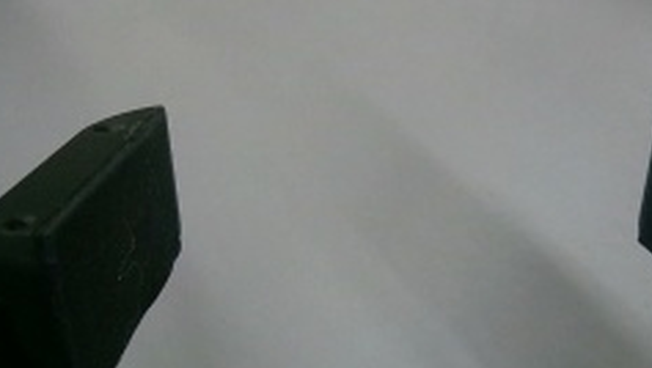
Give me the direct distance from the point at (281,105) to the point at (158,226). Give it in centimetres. About 8.9 cm, straight-line.
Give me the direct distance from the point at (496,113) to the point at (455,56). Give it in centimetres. About 2.3 cm, straight-line.
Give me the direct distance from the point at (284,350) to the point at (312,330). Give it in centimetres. About 0.8 cm, straight-line.
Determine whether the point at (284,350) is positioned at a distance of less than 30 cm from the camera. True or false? true
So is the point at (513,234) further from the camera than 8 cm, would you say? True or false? true
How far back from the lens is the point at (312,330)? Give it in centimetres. It's about 14.5 cm away.
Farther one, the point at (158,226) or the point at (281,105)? My answer is the point at (281,105).
